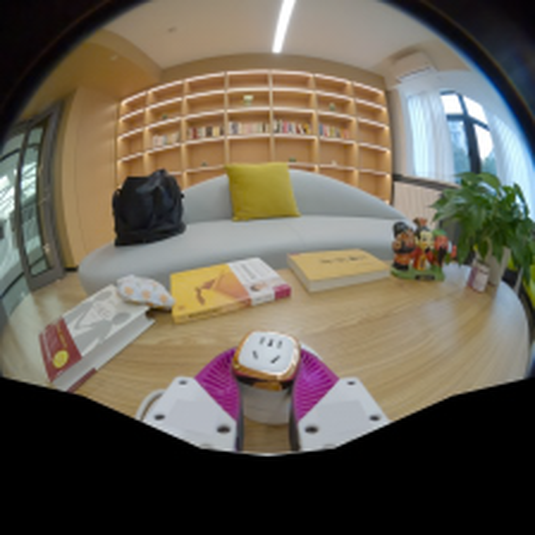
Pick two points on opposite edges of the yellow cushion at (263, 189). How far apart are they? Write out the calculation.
True size ~ 37.3 cm
Opposite edges: (229, 192), (291, 187)
Size in pixels = sqrt((291 - 229)**2 + (192 - 187)**2) = 62 px
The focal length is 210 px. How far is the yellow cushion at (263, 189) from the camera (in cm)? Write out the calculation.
Depth = focal length * true size / size in pixels = 210 * 37.3 / 62 = 126.3 cm
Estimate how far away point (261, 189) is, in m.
1.158
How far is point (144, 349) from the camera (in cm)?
23.3
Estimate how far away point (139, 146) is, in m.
2.168
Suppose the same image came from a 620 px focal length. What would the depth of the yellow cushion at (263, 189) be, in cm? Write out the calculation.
Depth = focal length * true size / size in pixels = 620 * 37.3 / 62 = 373.0 cm
